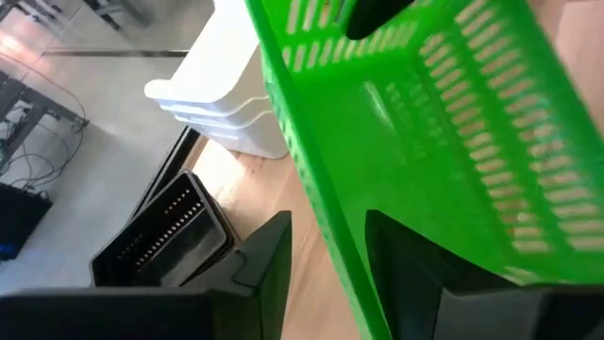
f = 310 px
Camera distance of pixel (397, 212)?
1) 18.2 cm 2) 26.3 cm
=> 1) 18.2 cm
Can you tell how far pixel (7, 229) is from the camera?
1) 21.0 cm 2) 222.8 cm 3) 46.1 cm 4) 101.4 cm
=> 2) 222.8 cm
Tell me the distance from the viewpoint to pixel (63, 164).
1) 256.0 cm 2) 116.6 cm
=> 1) 256.0 cm
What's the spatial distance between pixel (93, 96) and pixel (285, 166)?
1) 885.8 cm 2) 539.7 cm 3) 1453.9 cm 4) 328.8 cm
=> 4) 328.8 cm
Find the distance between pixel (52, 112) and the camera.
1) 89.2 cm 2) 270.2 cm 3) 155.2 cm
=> 2) 270.2 cm
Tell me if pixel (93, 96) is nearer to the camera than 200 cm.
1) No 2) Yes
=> 1) No
